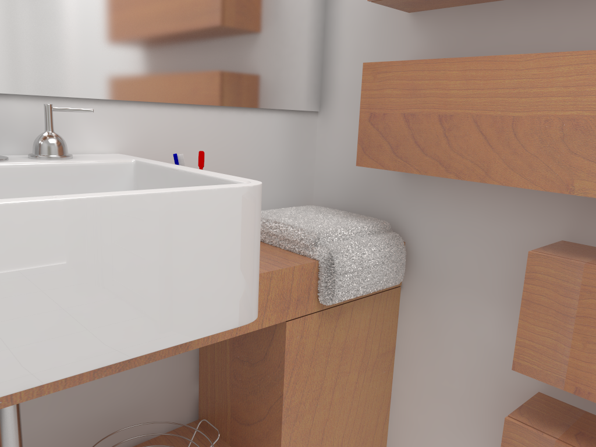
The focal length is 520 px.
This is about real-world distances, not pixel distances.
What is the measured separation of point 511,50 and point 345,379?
2.85 feet

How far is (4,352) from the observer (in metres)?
0.57

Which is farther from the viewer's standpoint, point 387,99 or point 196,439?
point 196,439

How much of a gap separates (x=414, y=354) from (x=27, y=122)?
109 cm

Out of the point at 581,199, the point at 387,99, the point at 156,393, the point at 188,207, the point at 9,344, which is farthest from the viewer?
the point at 156,393

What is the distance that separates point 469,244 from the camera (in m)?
1.25

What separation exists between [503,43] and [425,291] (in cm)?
62

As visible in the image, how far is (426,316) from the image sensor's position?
1.36 m

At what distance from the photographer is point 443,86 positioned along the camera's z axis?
1.07 m

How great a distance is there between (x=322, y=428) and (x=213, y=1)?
1.09 metres

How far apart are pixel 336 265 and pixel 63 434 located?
0.75 m

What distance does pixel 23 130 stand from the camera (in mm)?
1035

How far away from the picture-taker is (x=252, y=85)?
1381mm

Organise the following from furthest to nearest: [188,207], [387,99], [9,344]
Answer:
[387,99]
[188,207]
[9,344]

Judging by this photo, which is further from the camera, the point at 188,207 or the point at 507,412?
the point at 507,412

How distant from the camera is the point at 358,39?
143 centimetres

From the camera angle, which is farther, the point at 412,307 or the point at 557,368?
the point at 412,307

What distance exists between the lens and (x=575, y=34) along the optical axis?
1029 mm

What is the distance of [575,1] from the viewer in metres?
1.02

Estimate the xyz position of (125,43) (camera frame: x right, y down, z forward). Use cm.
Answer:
(-38, -40, 113)

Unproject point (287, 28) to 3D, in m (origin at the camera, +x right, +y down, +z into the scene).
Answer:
(-0.03, -0.54, 1.43)

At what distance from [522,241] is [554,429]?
0.39m

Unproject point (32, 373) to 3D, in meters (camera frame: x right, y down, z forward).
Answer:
(-0.30, 0.17, 0.59)
